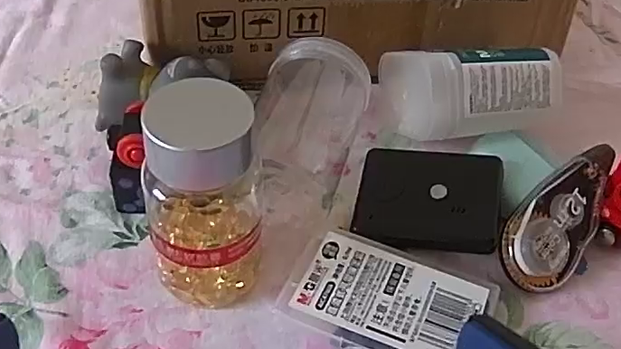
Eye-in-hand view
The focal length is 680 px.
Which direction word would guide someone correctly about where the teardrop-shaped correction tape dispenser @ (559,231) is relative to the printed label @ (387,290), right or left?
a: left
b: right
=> b
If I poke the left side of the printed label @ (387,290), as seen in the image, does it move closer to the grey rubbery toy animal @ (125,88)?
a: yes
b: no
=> b
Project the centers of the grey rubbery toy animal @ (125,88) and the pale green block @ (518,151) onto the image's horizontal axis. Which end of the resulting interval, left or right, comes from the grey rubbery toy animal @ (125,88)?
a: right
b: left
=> b
